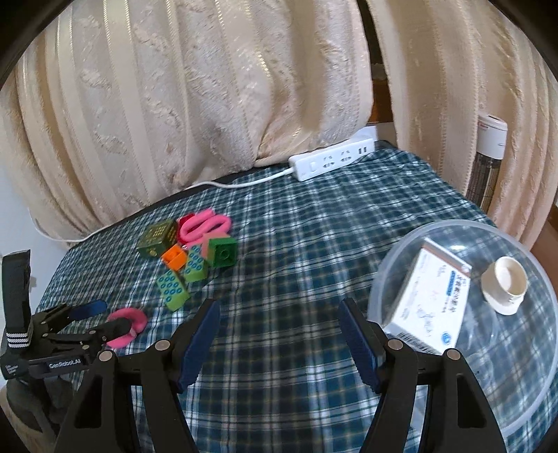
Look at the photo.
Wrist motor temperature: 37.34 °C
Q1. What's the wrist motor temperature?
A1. 37.34 °C

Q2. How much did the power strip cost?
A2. I can't tell its price from the photo.

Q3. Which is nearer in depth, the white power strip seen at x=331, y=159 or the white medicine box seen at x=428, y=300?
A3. the white medicine box

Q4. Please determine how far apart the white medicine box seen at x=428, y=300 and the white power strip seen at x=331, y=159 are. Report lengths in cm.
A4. 31.8cm

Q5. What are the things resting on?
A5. A dark plaid cloth

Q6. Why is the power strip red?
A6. It isn't red; it's white.

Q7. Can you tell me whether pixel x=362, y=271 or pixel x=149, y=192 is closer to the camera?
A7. pixel x=362, y=271

